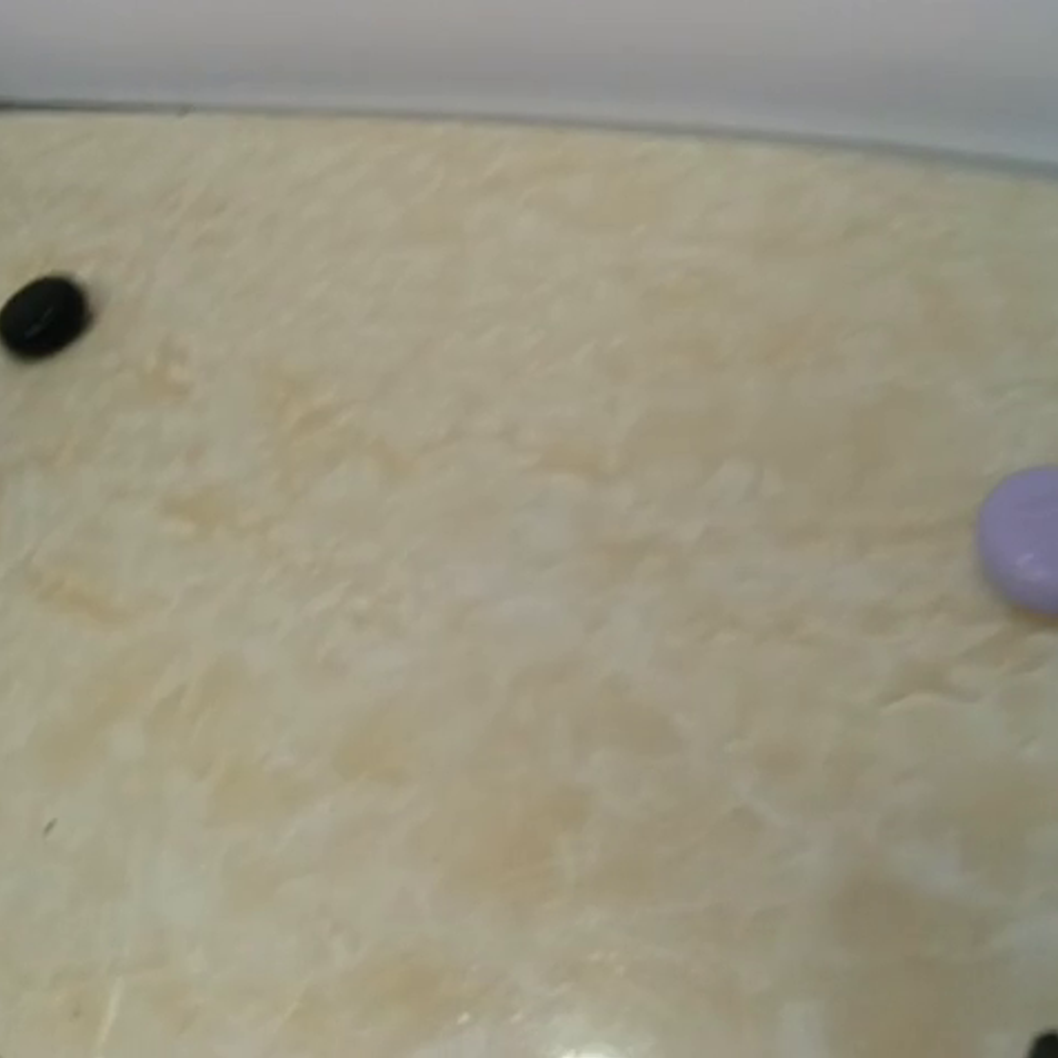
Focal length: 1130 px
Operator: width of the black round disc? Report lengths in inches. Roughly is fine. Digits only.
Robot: 2
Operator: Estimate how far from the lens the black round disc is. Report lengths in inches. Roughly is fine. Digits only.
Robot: 20
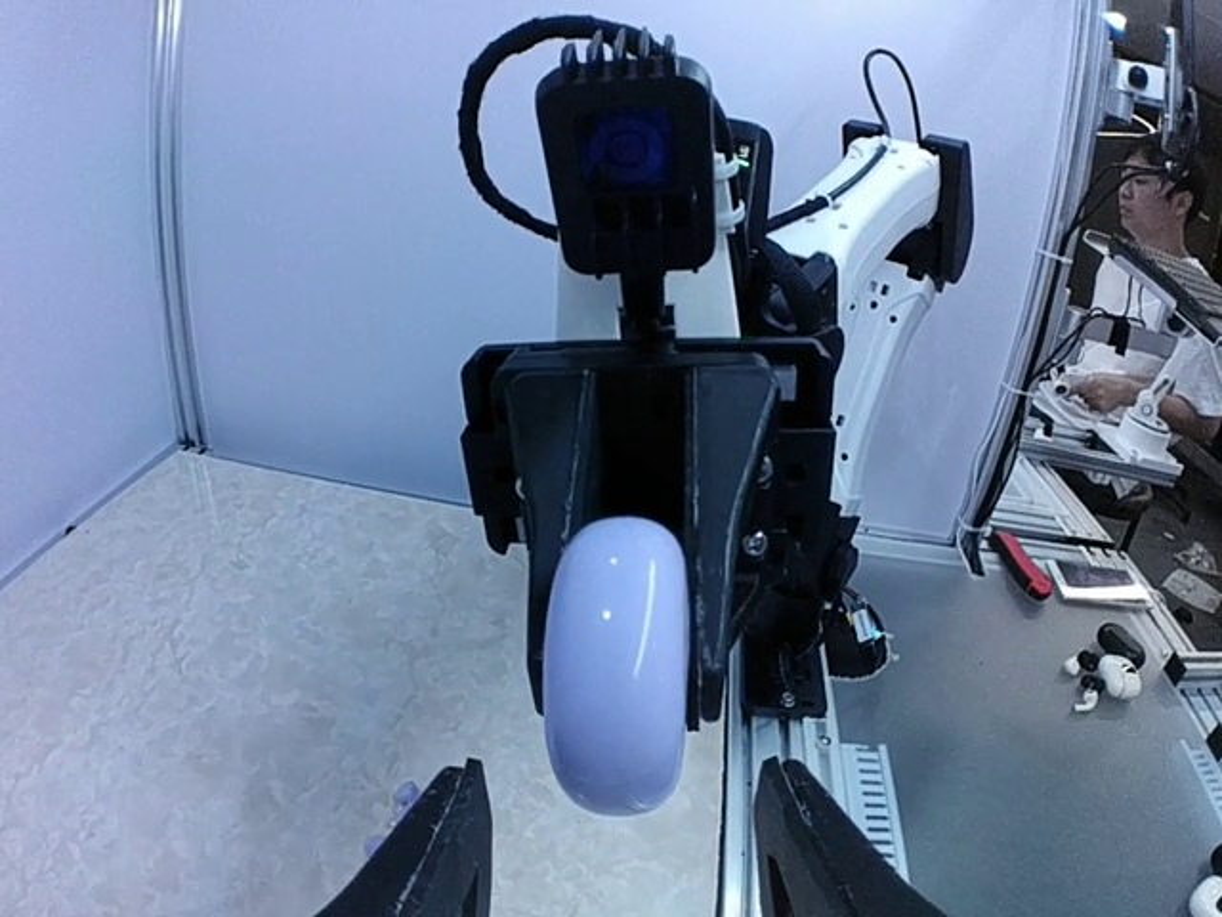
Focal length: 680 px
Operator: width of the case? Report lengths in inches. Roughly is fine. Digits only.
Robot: 1
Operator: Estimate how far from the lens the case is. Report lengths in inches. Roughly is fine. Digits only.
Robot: 4
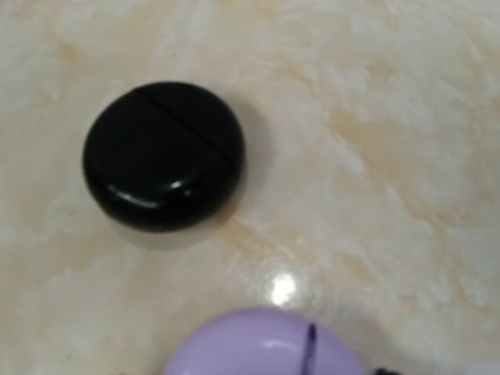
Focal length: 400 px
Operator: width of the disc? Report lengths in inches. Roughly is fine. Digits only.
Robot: 2
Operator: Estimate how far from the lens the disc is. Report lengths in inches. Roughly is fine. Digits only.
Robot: 4
